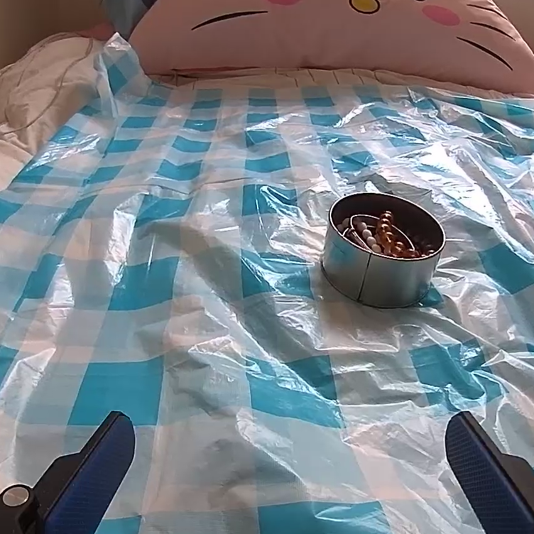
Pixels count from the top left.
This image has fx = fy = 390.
> the round metal tin @ column 382, row 266 how wide
about 3.5 inches
> Estimate how far the blue-and-white checked plastic sheet @ column 178, row 288 lies from the large pink cat-face pillow @ column 335, row 5 in the physical scene.
about 32.9 inches
> Hey, which is nearer the camera, the blue-and-white checked plastic sheet @ column 178, row 288 or the large pink cat-face pillow @ column 335, row 5?
the blue-and-white checked plastic sheet
